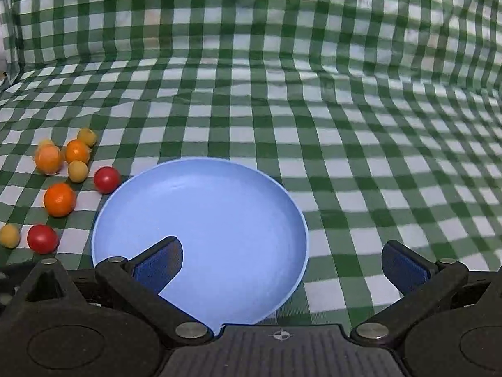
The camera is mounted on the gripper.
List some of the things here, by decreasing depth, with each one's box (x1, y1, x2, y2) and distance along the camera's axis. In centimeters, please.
1. small yellow fruit: [77, 128, 97, 148]; 33.6 cm
2. orange fruit: [64, 139, 90, 164]; 30.7 cm
3. small yellow fruit: [68, 160, 88, 183]; 29.2 cm
4. orange fruit: [34, 144, 64, 175]; 28.6 cm
5. red fruit: [93, 166, 120, 195]; 28.3 cm
6. blue plate: [92, 158, 309, 333]; 27.3 cm
7. orange fruit: [43, 182, 76, 217]; 24.5 cm
8. red fruit: [27, 224, 59, 254]; 20.7 cm

